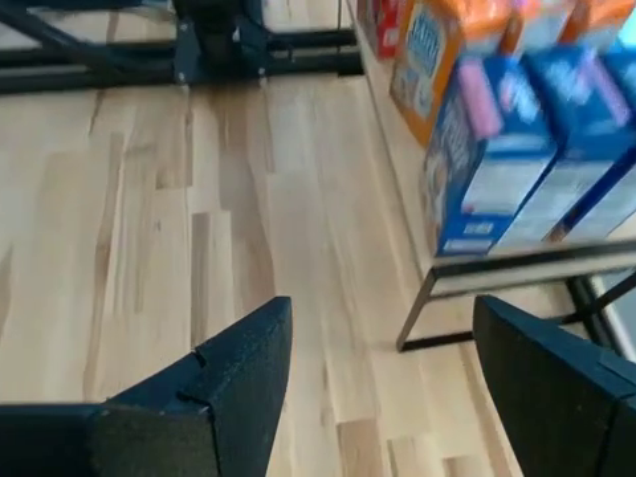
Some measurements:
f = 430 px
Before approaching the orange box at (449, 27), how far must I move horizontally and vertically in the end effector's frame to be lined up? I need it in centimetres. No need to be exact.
Right: 6 cm / up: 9 cm.
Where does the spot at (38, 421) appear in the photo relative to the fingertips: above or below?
Below.
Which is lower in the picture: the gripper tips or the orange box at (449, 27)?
The gripper tips.
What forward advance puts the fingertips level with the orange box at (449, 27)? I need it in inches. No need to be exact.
Approximately 9 in.
